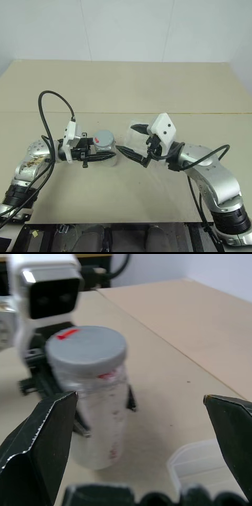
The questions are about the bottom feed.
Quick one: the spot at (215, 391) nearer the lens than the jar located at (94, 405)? no
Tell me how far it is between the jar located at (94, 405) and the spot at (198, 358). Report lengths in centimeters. 29 centimeters
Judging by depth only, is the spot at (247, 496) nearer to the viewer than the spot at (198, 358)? yes
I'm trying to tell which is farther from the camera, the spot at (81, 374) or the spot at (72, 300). the spot at (72, 300)
